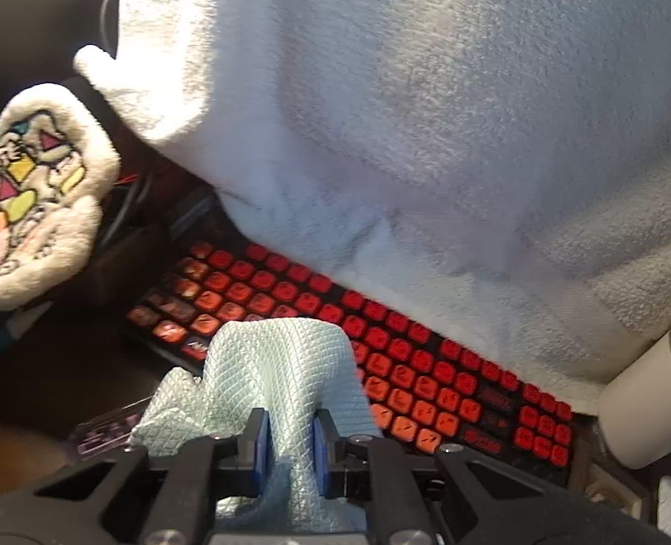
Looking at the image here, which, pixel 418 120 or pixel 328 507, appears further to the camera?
pixel 418 120

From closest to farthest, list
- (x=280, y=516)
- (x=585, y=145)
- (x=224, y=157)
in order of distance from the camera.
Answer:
(x=280, y=516) < (x=585, y=145) < (x=224, y=157)

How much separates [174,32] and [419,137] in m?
0.173

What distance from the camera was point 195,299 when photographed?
0.276m

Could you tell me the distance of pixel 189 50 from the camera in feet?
0.692

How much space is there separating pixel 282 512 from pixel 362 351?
18.2 cm

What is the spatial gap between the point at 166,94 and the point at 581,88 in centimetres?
25.1

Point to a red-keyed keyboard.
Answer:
(401, 375)

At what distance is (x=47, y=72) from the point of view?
0.247 meters

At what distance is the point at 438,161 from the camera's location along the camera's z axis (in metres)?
0.258

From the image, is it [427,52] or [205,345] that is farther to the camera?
[205,345]

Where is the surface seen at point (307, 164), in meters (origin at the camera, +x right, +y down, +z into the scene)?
(-0.020, -0.082, 0.306)

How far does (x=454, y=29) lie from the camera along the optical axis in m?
0.193

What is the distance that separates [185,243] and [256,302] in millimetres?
83

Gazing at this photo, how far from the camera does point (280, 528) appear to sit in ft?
0.325

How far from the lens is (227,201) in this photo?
0.324 m

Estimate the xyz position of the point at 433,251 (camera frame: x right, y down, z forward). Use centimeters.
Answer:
(7.8, -1.8, 32.4)

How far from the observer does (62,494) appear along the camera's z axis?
0.190 feet

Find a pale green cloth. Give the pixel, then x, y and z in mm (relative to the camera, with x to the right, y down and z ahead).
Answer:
[288,385], at (-14, 34, 123)
